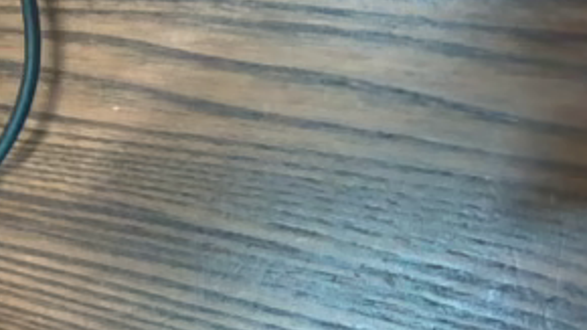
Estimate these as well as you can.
### How far is point column 235, row 169 from where the picture was taken? Use cm.
roughly 13.8 centimetres

### need distance point column 436, row 310 to point column 314, row 256
Use cm.
roughly 2.6 centimetres

### What depth does the camera see point column 490, row 268 at? Use cm.
roughly 13.1 centimetres

### camera to point column 533, row 282 distance pls
Use cm.
roughly 13.0 centimetres

### Distance, point column 533, row 282 to point column 490, row 268? Use cm.
roughly 0.8 centimetres

### Find the depth of point column 1, row 59. Use cm.
roughly 14.5 centimetres

